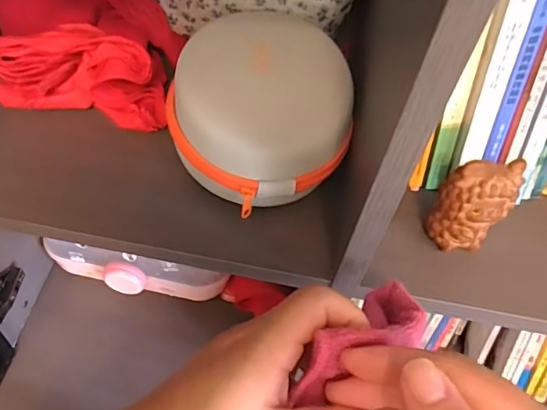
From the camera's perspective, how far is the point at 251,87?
36.6 centimetres

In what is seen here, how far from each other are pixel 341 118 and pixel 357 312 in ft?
0.57

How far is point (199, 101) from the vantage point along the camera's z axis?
1.216 feet

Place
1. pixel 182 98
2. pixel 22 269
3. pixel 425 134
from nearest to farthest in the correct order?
pixel 425 134 → pixel 182 98 → pixel 22 269

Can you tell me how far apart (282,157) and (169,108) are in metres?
0.12

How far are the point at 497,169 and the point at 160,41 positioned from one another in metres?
0.33

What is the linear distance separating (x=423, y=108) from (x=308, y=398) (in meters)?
0.15

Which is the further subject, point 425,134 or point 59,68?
point 59,68

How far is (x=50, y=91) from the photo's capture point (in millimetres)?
432

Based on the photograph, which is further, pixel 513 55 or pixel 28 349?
pixel 28 349

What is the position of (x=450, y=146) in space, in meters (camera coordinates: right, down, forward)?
(0.129, -0.045, 0.410)

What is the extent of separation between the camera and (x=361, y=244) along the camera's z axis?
1.106 ft

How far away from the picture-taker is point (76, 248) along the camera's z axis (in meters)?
0.64

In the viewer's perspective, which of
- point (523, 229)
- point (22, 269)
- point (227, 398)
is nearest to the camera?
point (227, 398)

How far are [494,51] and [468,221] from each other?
0.11 meters

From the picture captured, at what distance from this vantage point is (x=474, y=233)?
38.7cm

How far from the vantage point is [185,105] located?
1.257 ft

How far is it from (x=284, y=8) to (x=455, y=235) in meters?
0.24

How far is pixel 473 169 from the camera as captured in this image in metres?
0.36

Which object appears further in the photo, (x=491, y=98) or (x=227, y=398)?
(x=491, y=98)

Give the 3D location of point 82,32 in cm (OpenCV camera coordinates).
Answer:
(-18.3, -16.6, 43.6)

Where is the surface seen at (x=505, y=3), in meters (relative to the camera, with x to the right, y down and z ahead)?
(0.128, -0.116, 0.316)

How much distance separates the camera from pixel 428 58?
0.23 meters
